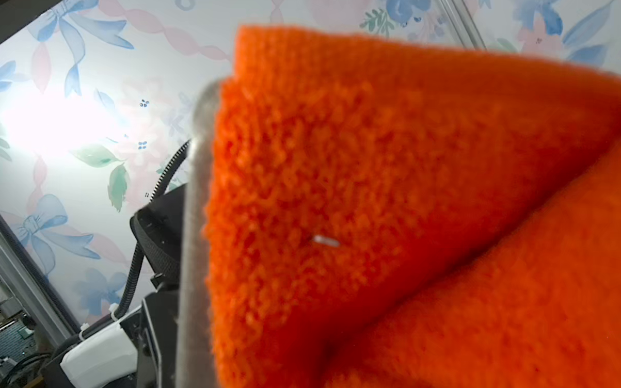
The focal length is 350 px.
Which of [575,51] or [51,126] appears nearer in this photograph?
[575,51]

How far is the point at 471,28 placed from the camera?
75.9 centimetres

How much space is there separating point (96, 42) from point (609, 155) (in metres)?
0.830

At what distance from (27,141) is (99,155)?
5.32 inches

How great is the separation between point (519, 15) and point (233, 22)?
1.819ft

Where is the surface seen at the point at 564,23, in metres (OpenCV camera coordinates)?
(0.432, -0.268, 0.576)

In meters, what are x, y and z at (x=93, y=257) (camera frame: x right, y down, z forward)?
(-0.440, 0.122, 0.721)

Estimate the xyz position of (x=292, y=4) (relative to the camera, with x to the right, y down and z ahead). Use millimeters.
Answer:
(-37, -367, 735)

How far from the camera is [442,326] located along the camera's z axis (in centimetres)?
5.6

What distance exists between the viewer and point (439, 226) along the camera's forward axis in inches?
2.17

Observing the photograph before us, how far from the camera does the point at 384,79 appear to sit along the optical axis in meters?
0.051

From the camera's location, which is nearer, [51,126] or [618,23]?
[618,23]

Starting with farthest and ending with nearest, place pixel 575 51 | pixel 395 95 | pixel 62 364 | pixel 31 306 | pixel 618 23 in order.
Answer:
pixel 31 306 > pixel 575 51 > pixel 618 23 > pixel 62 364 > pixel 395 95

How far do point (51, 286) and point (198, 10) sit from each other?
1.966ft

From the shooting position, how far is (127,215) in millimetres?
718

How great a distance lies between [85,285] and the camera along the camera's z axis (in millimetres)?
724

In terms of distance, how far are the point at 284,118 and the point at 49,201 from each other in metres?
0.838

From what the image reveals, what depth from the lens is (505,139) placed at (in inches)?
2.04

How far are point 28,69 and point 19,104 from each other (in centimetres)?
6.5

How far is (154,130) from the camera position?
710mm

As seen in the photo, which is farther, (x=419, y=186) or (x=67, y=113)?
(x=67, y=113)

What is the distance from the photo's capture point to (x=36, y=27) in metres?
0.682

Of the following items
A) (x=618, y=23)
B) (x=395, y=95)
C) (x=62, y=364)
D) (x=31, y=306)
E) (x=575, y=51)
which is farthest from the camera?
(x=31, y=306)
